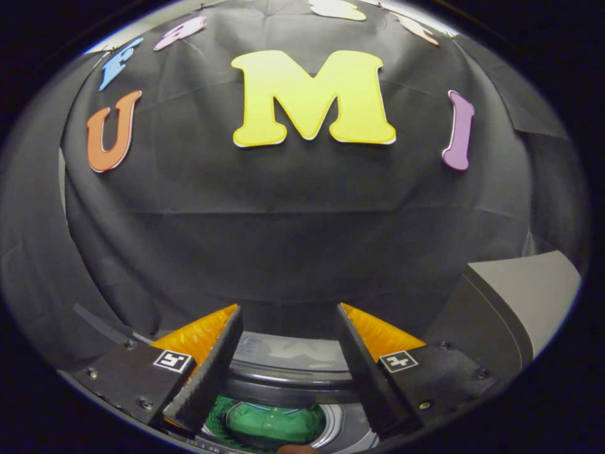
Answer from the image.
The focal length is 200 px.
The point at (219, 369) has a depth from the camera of 2.9 inches.
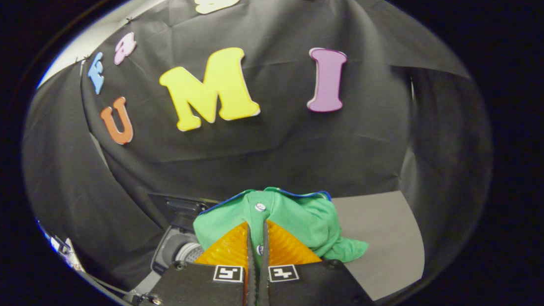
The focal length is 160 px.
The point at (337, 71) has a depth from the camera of 18.1 inches.
